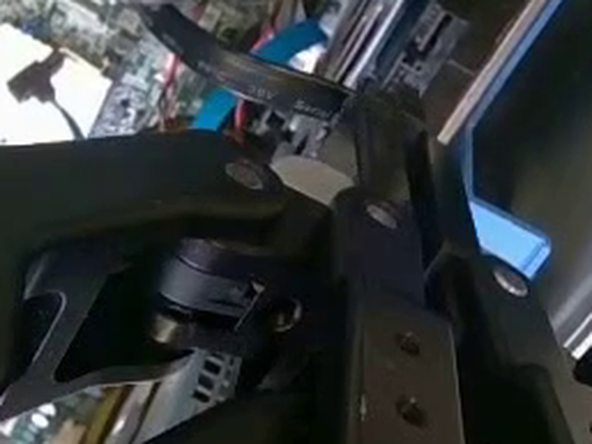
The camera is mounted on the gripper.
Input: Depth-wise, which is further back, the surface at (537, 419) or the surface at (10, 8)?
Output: the surface at (10, 8)
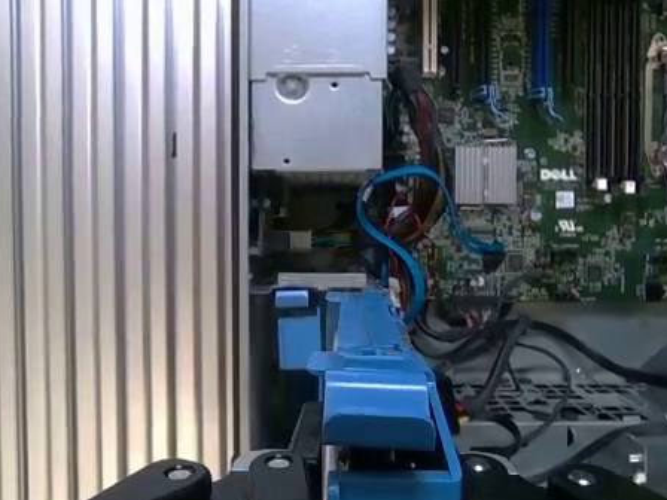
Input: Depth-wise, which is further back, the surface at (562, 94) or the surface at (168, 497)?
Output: the surface at (562, 94)
